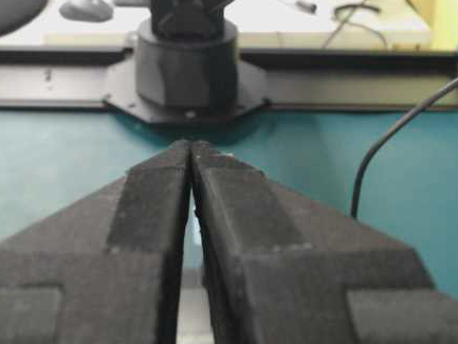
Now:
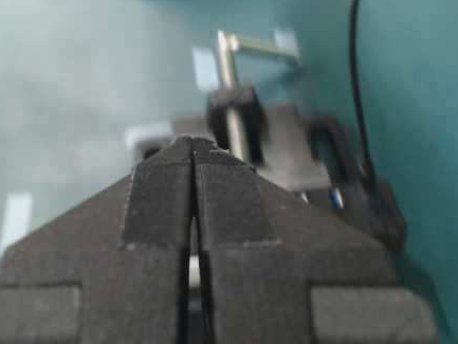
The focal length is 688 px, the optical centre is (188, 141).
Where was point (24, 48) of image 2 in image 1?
[32, 179]
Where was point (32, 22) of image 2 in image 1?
[42, 157]
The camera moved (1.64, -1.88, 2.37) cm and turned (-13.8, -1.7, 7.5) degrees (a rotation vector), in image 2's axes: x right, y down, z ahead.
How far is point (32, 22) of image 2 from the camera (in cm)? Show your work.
Match in image 1: (42, 157)
Lens distortion: small
With the camera's turn undone = (42, 157) rotated by (13.8, 1.7, -7.5) degrees = (53, 8)
Disparity in x = 53 - 32 = 21 px
Pixels from centre = 53 - 188 = -135 px
Depth = (focal length * move right - pixels from centre * move ahead) / disparity = (688 * 1.64 - (-135) * 2.37) / 21 = (1128.32 - (-319.95)) / 21 = 1448.27 / 21 = 69.0 cm
